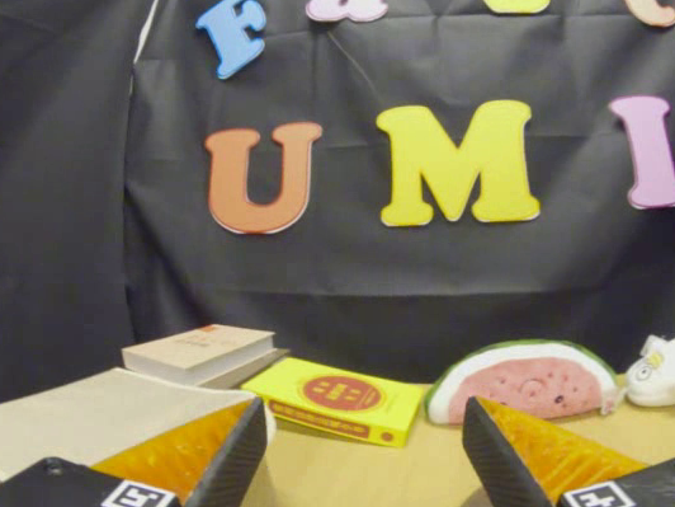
- nearest pick (the watermelon-slice plush seen at <527, 381>, the thick book seen at <201, 351>): watermelon-slice plush
- sensor-to-flat yellow box seen at <335, 400> distance (millimeters): 583
- greater camera distance (the surface at <368, 386>, the surface at <55, 299>): surface at <55, 299>
